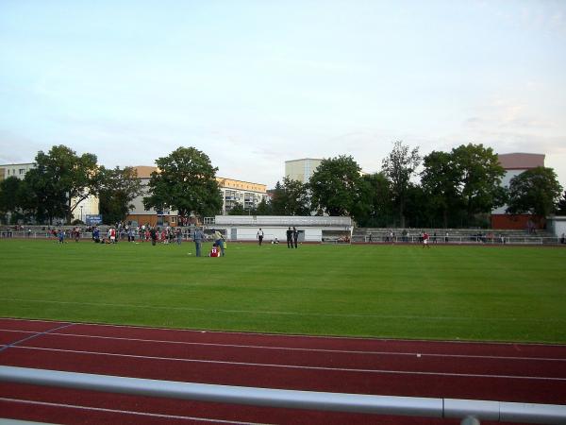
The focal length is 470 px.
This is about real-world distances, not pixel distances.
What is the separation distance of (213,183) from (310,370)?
6809 cm

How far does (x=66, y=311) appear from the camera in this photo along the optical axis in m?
13.2

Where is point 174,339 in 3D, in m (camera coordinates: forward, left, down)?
(10.21, 2.34, 2.75)

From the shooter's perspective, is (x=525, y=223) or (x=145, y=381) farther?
(x=525, y=223)

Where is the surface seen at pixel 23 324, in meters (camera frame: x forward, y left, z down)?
(11.66, 6.44, 2.77)

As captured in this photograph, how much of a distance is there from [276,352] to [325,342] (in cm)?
128

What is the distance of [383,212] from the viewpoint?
79.8 meters

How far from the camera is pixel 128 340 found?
1012cm

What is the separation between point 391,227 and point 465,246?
27778 millimetres

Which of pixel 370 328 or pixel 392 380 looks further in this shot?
pixel 370 328

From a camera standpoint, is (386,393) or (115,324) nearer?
(386,393)

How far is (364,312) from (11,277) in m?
15.7

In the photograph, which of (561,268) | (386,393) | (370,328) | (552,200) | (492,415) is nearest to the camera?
(492,415)

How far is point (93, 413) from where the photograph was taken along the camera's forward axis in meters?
6.42

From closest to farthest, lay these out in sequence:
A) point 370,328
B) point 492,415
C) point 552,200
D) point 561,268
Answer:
point 492,415 < point 370,328 < point 561,268 < point 552,200

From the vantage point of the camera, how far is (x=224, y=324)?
454 inches

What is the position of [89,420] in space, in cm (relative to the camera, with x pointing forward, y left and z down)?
(618, 254, 273)

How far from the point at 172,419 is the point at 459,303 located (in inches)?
411

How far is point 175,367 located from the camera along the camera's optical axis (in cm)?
823

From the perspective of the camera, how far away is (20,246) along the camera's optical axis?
44125mm

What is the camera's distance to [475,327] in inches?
440

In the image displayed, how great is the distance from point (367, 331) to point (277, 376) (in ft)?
11.8

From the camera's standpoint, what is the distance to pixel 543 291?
16.4 metres
